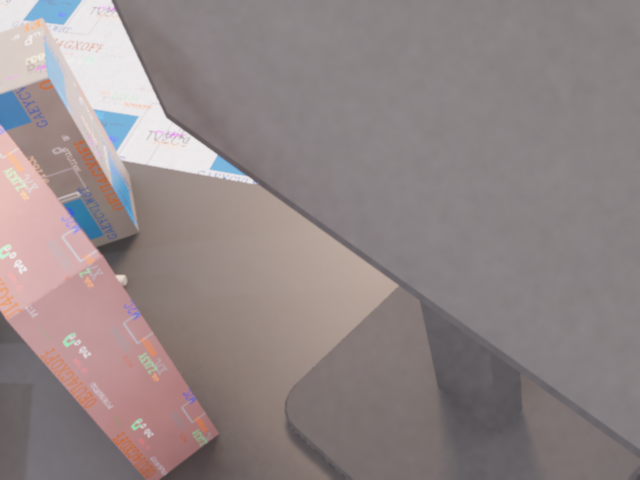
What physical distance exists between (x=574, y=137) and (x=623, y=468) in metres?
0.347

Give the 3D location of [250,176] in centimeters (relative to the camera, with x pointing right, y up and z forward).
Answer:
(-4.7, 4.3, 62.2)

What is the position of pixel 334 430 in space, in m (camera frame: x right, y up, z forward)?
(0.010, -0.134, 0.653)

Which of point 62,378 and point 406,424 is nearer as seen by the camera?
point 62,378

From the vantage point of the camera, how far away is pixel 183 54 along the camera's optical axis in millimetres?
559

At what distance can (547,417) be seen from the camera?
62.7 cm

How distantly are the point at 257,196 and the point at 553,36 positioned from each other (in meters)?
0.535

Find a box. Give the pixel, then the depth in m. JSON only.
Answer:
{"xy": [63, 134], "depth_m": 0.711}

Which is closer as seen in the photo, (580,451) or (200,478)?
(580,451)

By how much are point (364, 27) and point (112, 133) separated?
1.736 m

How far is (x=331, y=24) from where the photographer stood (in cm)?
39.7

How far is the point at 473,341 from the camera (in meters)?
0.547

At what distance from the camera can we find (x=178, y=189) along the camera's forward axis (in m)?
0.837

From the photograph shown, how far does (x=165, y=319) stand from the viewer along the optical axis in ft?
2.469

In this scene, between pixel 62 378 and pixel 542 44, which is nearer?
pixel 542 44

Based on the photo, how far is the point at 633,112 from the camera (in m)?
0.290

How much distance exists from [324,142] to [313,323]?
261 millimetres

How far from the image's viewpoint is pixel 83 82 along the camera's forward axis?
7.111 feet
